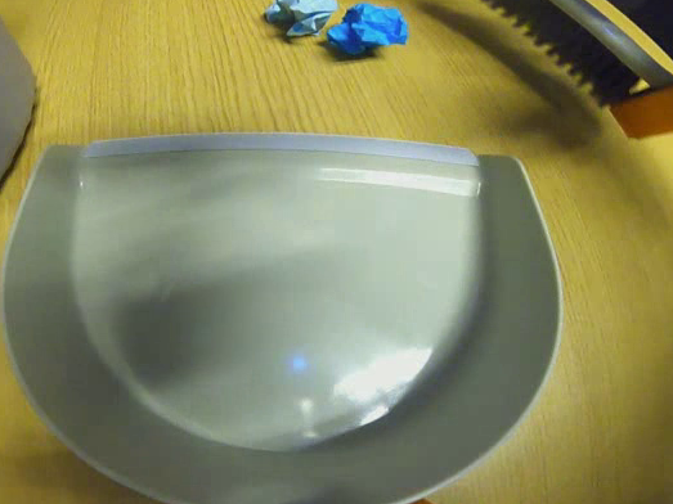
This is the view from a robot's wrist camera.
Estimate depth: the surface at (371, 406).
Approx. 14.3 cm.

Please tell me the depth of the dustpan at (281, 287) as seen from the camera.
Approx. 15.7 cm.

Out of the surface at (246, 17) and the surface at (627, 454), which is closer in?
The surface at (627, 454).

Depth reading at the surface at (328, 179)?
Approx. 17.0 cm.

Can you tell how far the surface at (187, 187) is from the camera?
Approx. 16.0 cm.

